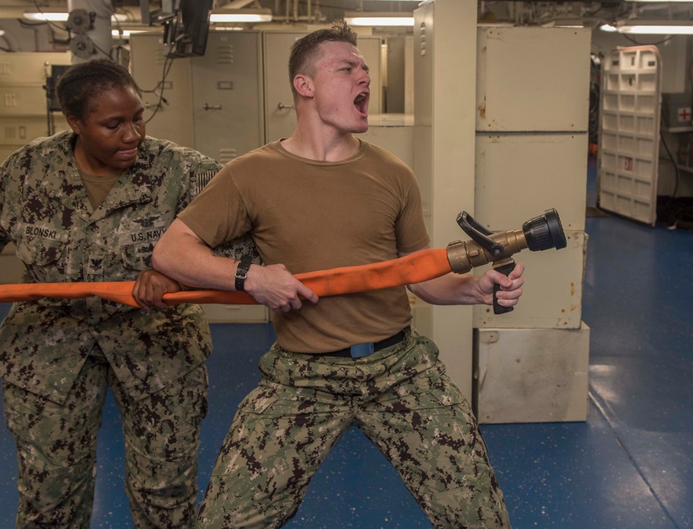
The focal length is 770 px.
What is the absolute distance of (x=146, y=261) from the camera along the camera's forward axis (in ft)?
7.65

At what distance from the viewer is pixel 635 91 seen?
9796 mm

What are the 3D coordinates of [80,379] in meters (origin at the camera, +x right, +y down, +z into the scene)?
(-0.81, 0.35, 2.32)

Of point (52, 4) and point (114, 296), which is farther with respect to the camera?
point (52, 4)

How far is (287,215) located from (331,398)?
1.67ft

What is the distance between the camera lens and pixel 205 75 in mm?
5969

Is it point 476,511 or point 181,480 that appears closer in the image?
point 476,511

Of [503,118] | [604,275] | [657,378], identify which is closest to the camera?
[503,118]

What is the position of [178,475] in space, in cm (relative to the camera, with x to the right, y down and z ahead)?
(-53, 66, 243)

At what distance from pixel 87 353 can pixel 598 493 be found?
2.35m

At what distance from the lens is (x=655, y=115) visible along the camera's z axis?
9.25 meters

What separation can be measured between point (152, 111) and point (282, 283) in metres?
4.65

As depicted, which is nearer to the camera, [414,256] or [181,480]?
[414,256]

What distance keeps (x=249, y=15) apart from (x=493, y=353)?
565 centimetres

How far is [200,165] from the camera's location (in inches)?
94.8

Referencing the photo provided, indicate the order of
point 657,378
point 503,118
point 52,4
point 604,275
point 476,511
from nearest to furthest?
point 476,511 < point 503,118 < point 657,378 < point 604,275 < point 52,4

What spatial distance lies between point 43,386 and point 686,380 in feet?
13.0

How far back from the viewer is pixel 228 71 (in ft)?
19.7

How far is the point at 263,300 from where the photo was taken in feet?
6.61

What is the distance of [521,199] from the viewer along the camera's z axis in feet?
13.2

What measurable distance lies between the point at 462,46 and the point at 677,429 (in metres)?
2.29

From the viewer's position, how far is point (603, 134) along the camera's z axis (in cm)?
1085

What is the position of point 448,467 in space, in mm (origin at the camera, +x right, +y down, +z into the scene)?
(265, 528, 2022)
